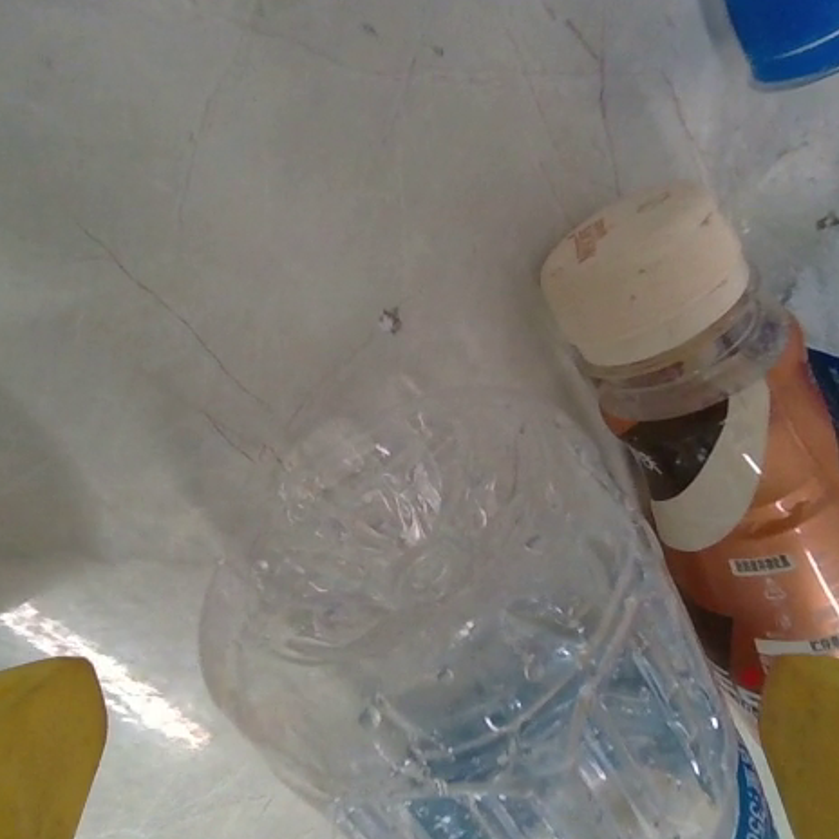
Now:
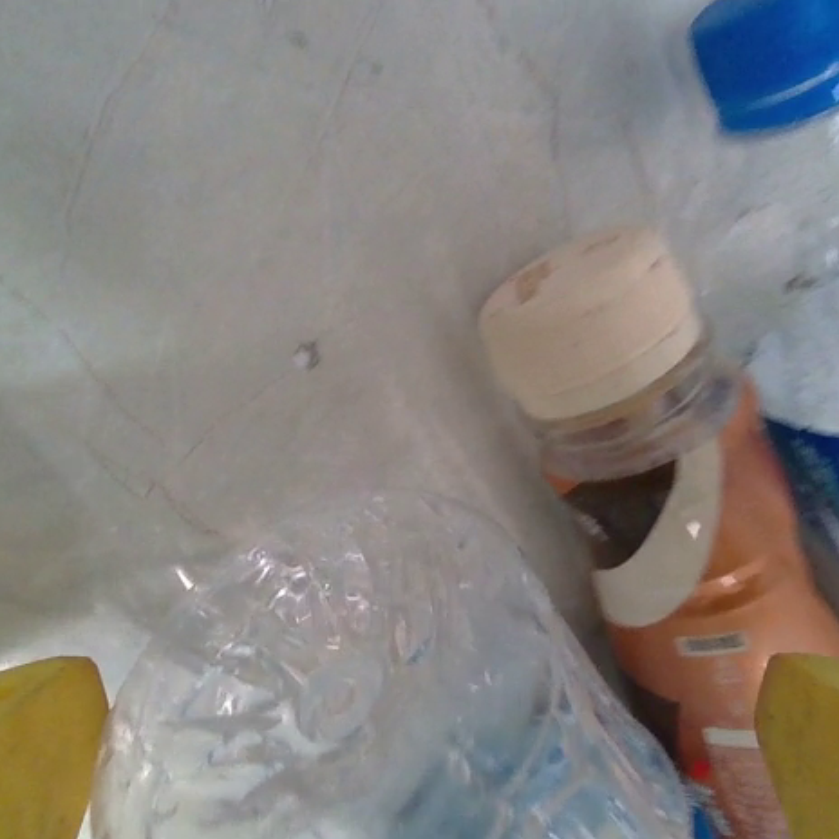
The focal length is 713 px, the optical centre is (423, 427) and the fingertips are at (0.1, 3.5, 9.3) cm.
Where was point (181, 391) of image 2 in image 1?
[284, 361]
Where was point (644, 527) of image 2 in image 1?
[698, 460]
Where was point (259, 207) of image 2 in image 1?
[342, 188]
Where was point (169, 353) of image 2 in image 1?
[271, 328]
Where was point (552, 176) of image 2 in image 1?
[601, 134]
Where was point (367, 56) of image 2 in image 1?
[431, 39]
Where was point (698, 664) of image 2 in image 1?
[749, 583]
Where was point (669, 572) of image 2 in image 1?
[722, 500]
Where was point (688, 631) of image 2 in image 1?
[739, 554]
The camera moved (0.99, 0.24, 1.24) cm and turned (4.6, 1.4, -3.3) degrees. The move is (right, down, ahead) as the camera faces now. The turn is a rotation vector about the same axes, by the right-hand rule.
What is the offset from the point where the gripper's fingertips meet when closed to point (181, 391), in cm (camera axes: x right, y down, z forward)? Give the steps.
Same point in image 1: (284, 361)
Lens distortion: small
Without the rotation = (284, 361) rotated by (-4.6, -1.4, 3.3) degrees = (269, 410)
Disparity in x = 269 - 181 = 88 px
Pixels from centre = 269 - 423 = -154 px
Depth = (focal length * move right - pixels from centre * move ahead) / disparity = (713 * 0.99 - (-154) * 1.24) / 88 = (705.87 - (-190.96)) / 88 = 896.83 / 88 = 10.2 cm
Right of the camera = (x - centre x) * depth / focal length = (181 - 423) * 10.2 / 713 = -3.5 cm
Down from the camera = (y - centre y) * depth / focal length = (391 - 427) * 10.2 / 713 = -0.5 cm
Offset = (right, down, depth) - fingertips = (-3.5, -0.5, 10.2) - (0.1, 3.5, 9.3) = (-3.6, -4.0, 0.9) cm
Would the fingertips close on that exact spot? no
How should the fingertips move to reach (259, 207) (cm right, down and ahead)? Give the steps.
Same point in image 1: (342, 188)
Lens distortion: small
Without the rotation = (342, 188) rotated by (-4.6, -1.4, 3.3) degrees = (338, 245)
Disparity in x = 338 - 259 = 79 px
Pixels from centre = 338 - 423 = -85 px
Depth = (focal length * move right - pixels from centre * move ahead) / disparity = (713 * 0.99 - (-85) * 1.24) / 79 = (705.87 - (-105.4)) / 79 = 811.27 / 79 = 10.3 cm
Right of the camera = (x - centre x) * depth / focal length = (259 - 423) * 10.3 / 713 = -2.4 cm
Down from the camera = (y - centre y) * depth / focal length = (207 - 427) * 10.3 / 713 = -3.2 cm
Offset = (right, down, depth) - fingertips = (-2.4, -3.2, 10.3) - (0.1, 3.5, 9.3) = (-2.5, -6.7, 1.0) cm
Would the fingertips close on that exact spot? no
